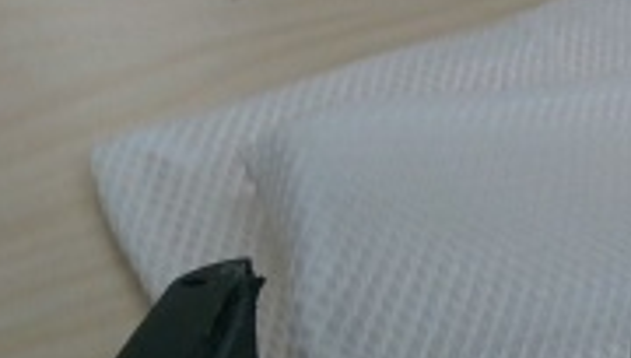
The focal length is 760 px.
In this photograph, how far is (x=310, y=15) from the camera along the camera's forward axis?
10.12 inches

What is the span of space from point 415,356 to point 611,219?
76mm

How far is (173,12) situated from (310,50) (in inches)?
1.79

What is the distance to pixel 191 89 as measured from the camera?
23.1 cm

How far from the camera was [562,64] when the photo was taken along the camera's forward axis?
251 mm

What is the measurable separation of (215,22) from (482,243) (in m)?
0.113

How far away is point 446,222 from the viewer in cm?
20.2

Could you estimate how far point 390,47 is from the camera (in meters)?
0.250

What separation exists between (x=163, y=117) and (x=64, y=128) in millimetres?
27

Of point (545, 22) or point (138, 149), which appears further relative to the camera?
point (545, 22)

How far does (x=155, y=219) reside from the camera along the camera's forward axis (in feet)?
0.646

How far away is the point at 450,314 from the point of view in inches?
7.11

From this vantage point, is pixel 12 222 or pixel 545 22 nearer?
pixel 12 222

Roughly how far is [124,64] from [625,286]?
0.512 ft

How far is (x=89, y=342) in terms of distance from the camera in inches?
6.98

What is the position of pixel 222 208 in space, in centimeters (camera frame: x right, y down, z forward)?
(-2.4, 0.8, 20.5)

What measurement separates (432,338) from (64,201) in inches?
3.99

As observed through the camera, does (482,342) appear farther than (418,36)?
No

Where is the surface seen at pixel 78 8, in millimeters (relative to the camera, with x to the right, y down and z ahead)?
(-73, -52, 252)

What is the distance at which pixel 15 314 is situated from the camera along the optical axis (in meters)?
0.181

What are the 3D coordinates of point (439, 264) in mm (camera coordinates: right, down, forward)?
(32, 22, 191)
